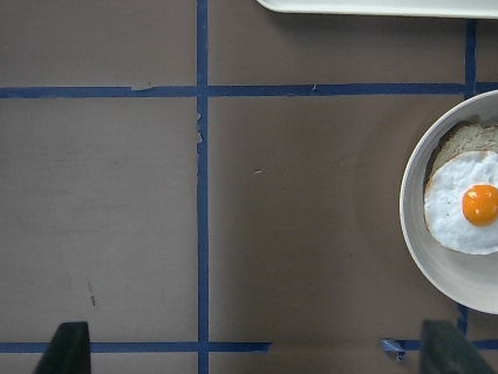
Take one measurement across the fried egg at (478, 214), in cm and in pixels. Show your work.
True size ≈ 9.0 cm
Endpoints: (478, 151), (478, 253)
Size in the image = 253 - 151 = 102 px
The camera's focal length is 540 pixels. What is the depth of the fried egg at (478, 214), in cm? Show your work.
Depth = focal length × true size / size in the image = 540 × 9.0 / 102 = 47.6 cm
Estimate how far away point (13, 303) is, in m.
0.513
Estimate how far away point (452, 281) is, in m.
0.491
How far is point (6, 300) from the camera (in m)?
0.513
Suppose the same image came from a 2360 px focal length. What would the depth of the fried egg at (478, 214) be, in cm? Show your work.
Depth = focal length × true size / size in the image = 2360 × 9.0 / 102 = 208.2 cm
